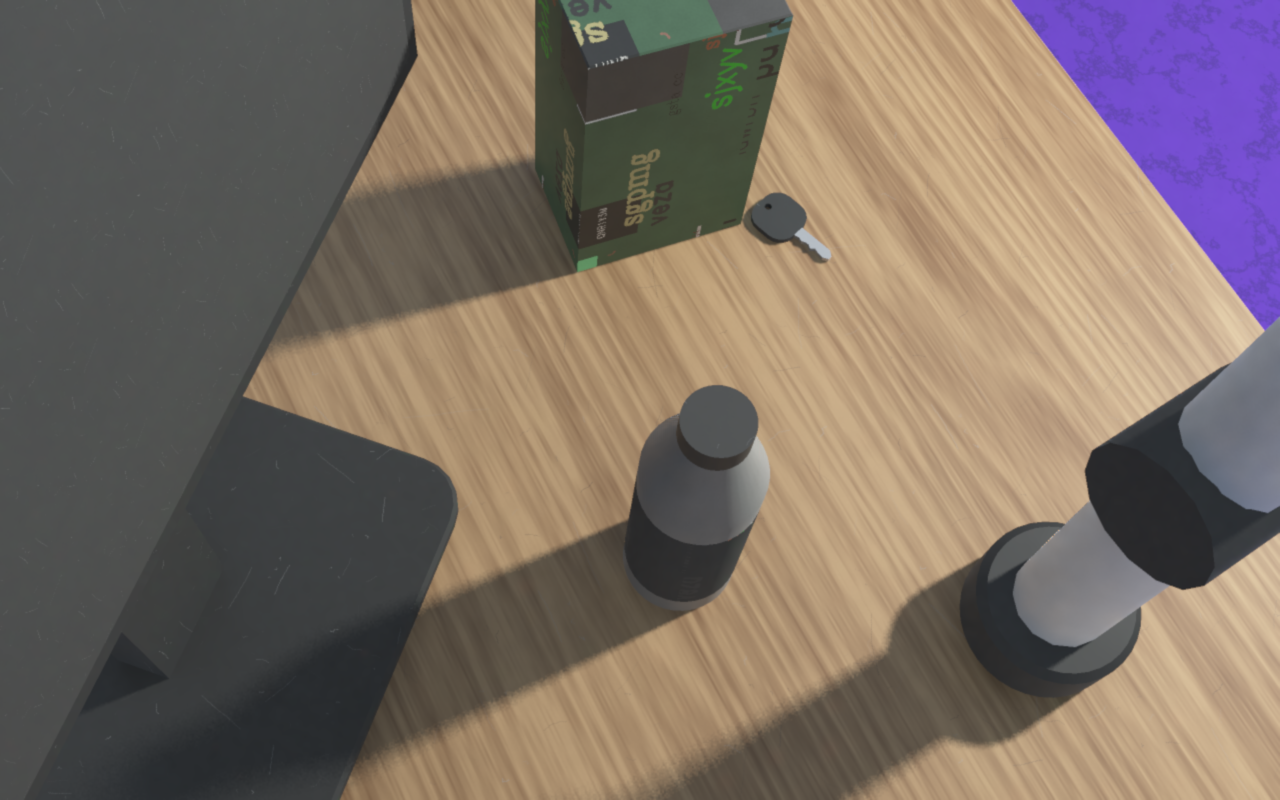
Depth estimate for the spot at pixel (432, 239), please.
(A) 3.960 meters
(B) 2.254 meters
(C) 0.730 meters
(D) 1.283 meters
(C)
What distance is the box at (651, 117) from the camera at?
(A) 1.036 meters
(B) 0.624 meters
(B)
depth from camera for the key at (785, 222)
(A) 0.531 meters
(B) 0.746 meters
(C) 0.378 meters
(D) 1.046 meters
(B)
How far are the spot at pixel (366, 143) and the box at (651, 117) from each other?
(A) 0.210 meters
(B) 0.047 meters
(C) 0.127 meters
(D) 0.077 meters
(C)
